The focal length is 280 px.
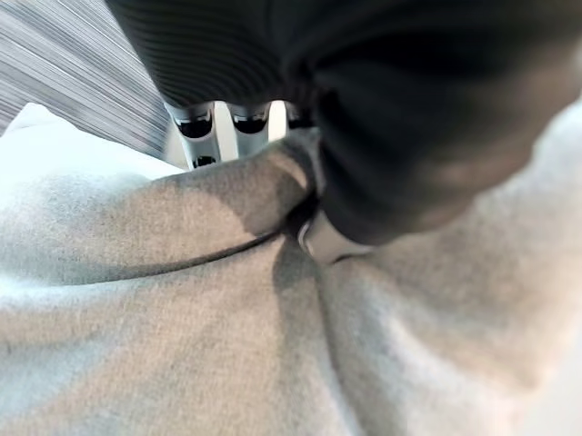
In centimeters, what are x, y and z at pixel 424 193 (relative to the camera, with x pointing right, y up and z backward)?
(2.7, 0.9, -6.1)

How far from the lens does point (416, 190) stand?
60 mm

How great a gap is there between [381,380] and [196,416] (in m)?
0.07

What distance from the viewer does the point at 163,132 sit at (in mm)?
710

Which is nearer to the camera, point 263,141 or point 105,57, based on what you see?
point 263,141

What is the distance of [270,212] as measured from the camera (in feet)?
0.36

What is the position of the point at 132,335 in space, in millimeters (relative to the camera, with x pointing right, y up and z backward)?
(-55, -34, -95)

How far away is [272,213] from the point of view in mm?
111

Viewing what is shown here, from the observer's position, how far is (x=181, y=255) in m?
0.10

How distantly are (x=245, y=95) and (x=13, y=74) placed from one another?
26.12 inches

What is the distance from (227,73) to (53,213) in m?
0.08

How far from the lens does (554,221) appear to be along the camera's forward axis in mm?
102

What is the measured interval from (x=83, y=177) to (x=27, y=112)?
8.0 centimetres

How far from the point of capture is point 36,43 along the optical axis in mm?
496

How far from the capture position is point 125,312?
95 mm

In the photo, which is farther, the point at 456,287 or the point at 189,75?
the point at 456,287

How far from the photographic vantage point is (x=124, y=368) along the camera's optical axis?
0.306 ft

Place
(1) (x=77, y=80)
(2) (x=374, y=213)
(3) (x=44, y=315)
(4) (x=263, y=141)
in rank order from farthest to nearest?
(1) (x=77, y=80), (4) (x=263, y=141), (3) (x=44, y=315), (2) (x=374, y=213)

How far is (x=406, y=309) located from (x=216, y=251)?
0.249 feet

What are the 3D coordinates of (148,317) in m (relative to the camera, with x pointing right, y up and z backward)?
(-0.050, -0.028, -0.096)

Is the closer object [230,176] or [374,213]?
[374,213]

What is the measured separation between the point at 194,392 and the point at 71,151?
0.10 m

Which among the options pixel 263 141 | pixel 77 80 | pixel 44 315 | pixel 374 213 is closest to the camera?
pixel 374 213
